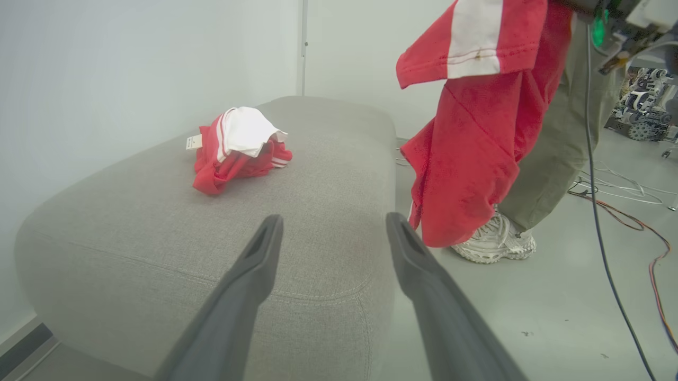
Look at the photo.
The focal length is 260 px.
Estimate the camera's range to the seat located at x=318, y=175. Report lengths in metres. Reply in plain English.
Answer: The seat located at x=318, y=175 has a depth from the camera of 0.443 metres.
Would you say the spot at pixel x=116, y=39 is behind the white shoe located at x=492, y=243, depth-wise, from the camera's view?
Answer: No.
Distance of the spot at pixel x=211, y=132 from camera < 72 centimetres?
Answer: Yes.
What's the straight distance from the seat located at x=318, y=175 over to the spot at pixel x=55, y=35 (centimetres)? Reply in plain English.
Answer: The distance of the seat located at x=318, y=175 from the spot at pixel x=55, y=35 is about 50.9 centimetres.
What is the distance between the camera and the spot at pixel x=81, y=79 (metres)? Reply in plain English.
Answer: The camera is separated from the spot at pixel x=81, y=79 by 0.475 metres.
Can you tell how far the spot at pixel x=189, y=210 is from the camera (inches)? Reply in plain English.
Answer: Looking through the camera, the spot at pixel x=189, y=210 is about 13.4 inches away.
